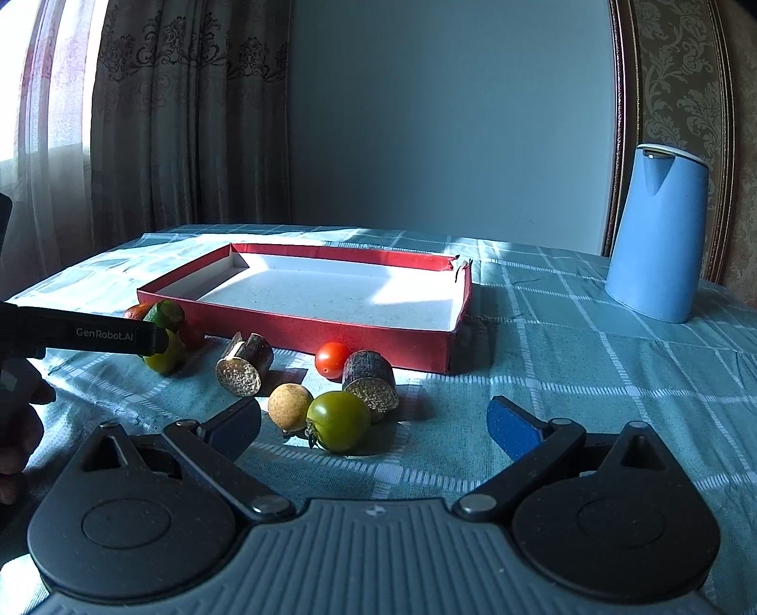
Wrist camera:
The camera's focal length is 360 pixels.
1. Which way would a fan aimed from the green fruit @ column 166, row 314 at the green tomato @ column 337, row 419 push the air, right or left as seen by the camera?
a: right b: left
a
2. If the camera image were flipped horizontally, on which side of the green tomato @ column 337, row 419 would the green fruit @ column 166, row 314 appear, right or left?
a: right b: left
a
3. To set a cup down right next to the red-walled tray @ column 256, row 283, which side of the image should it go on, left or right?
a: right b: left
b
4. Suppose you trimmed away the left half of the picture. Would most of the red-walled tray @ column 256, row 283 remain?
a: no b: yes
a
